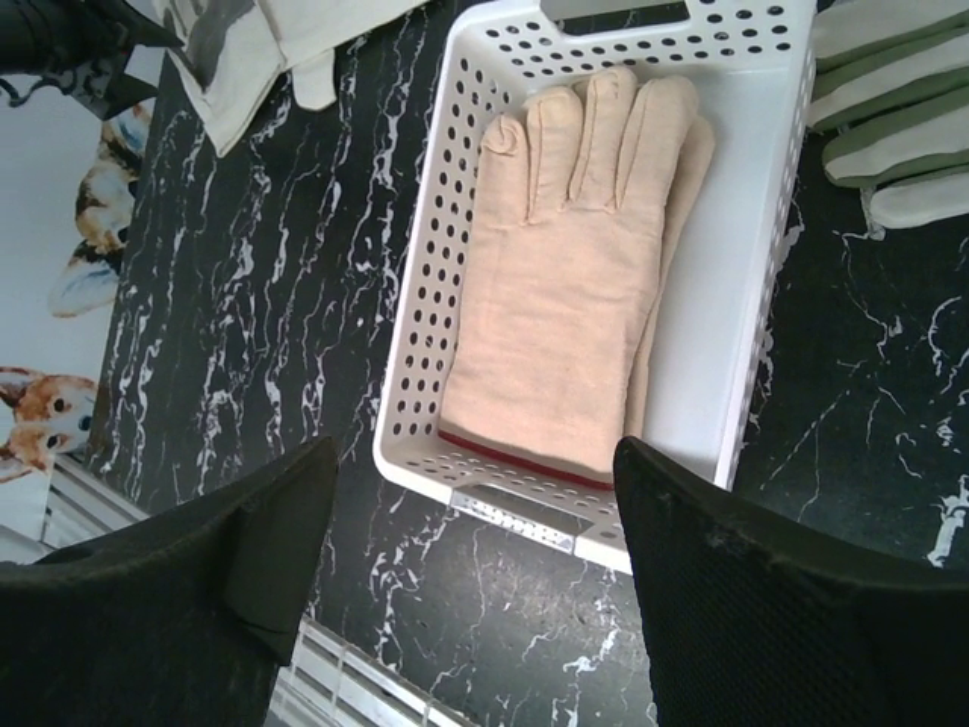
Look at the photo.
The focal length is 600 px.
Question: Should a planner that only sees the right half of the picture be able to grasp the storage basket at 742,49?
Answer: yes

Question: If you stood opposite the camera facing the lens, which side is the storage basket at 742,49 on, right or left?
Answer: left

